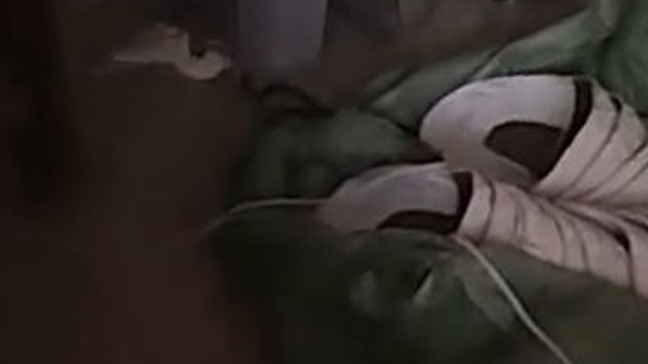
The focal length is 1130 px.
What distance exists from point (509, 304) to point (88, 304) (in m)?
0.422

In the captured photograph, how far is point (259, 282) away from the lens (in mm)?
1066

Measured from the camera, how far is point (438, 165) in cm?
100.2

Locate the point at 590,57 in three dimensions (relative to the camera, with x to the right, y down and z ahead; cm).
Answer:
(27.0, -12.6, 113.3)

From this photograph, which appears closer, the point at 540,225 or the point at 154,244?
the point at 540,225

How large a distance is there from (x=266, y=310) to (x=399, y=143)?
0.198 meters

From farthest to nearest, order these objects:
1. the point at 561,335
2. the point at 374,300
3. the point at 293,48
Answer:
1. the point at 293,48
2. the point at 374,300
3. the point at 561,335

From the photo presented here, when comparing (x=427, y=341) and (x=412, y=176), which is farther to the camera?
(x=412, y=176)

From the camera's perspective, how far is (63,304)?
3.589ft

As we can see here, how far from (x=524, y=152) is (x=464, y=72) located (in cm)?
10.3

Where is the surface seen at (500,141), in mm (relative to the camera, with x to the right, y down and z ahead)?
(177, -40, 1127)

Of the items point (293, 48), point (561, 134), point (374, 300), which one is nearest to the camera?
point (374, 300)

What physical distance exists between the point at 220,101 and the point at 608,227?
454 mm

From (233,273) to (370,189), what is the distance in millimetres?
157

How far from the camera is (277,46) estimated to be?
130.8 cm

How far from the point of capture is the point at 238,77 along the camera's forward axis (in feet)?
4.066

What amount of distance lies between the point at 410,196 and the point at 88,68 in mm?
394

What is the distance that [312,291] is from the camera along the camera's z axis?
1.025 metres

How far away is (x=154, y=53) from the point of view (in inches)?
49.63

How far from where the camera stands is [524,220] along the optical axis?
0.938 meters

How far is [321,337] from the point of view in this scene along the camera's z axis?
1.013m

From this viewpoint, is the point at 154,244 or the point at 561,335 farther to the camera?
the point at 154,244

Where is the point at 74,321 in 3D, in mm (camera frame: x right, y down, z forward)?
(-234, 130, 1091)
